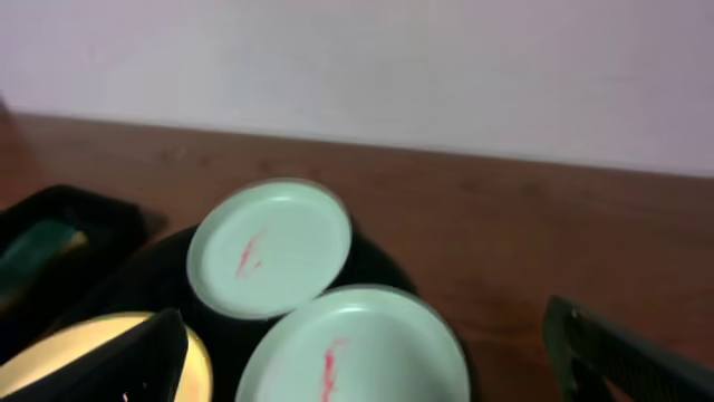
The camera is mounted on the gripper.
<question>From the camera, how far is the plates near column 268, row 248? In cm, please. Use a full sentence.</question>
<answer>Measured from the camera, the plates near column 268, row 248 is 42.1 cm away.</answer>
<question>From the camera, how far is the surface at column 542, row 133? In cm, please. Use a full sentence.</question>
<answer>Measured from the camera, the surface at column 542, row 133 is 56.3 cm away.</answer>
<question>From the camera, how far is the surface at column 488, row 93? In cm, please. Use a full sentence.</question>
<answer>Measured from the camera, the surface at column 488, row 93 is 54.0 cm away.</answer>
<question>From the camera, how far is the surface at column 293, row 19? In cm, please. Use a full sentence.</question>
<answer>Measured from the camera, the surface at column 293, row 19 is 53.2 cm away.</answer>
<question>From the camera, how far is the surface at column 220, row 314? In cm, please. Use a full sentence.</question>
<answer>Measured from the camera, the surface at column 220, row 314 is 35.6 cm away.</answer>
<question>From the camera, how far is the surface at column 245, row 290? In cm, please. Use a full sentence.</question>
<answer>Measured from the camera, the surface at column 245, row 290 is 38.4 cm away.</answer>
